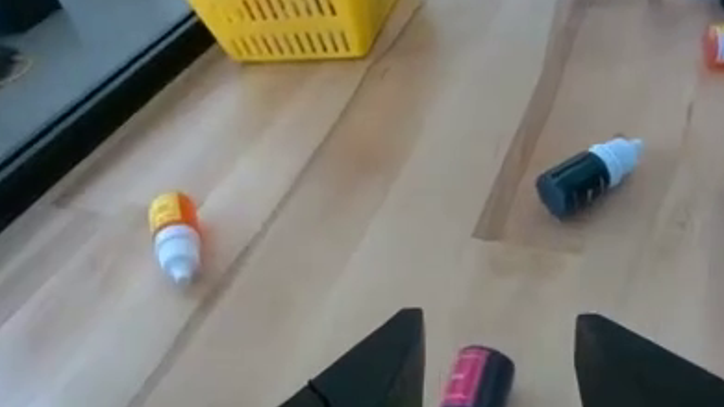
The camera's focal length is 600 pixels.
<question>Distance of the dark dropper bottle from the gripper fingertips? I need it in mm.</question>
<answer>about 130 millimetres</answer>
